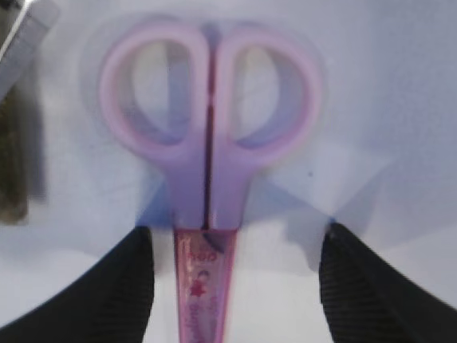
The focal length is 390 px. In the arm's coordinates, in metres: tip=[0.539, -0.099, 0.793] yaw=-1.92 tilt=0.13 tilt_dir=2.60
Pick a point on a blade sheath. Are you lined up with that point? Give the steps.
Blade sheath: pixel (207, 289)
Spot straight below the gripper: (234, 236)
Offset right in the picture ~ -0.008 m
Offset up in the picture ~ -0.013 m
Picture right, in the arm's axes = (cos(yaw), sin(yaw)) = (cos(-1.92), sin(-1.92)) = (-0.342, -0.940)
Picture up, in the arm's axes = (-sin(yaw), cos(yaw)) = (0.940, -0.342)
Move = offset right * picture right + offset up * picture up = -0.008 * (-0.342, -0.940) + (-0.013) * (0.940, -0.342) = (-0.009, 0.012) m
Goal = tip + move = (0.539, -0.099) + (-0.009, 0.012) = (0.530, -0.087) m
Length of the move = sqrt((-0.009)**2 + 0.012**2) = 0.015 m
Lined up (within 0.02 m)? 0.015 < 0.02, so yes
